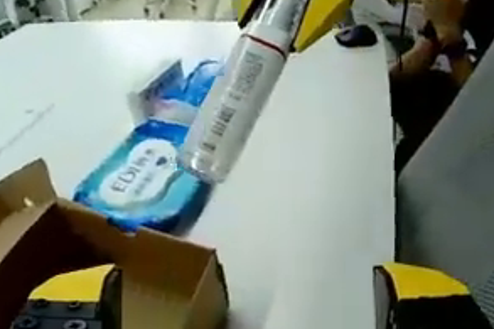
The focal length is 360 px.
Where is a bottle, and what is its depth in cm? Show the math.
Pixel: (221, 129)
Edge pixels: (225, 69), (270, 93)
Apparent span = sqrt((270 - 225)^2 + (93 - 69)^2) = 51 px
Actual span ≈ 2.7 cm
Depth = focal length * actual span / apparent span = 360 * 2.7 / 51 = 19.1 cm
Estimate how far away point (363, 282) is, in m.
0.29
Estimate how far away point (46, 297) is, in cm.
8.0
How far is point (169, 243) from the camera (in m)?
0.24
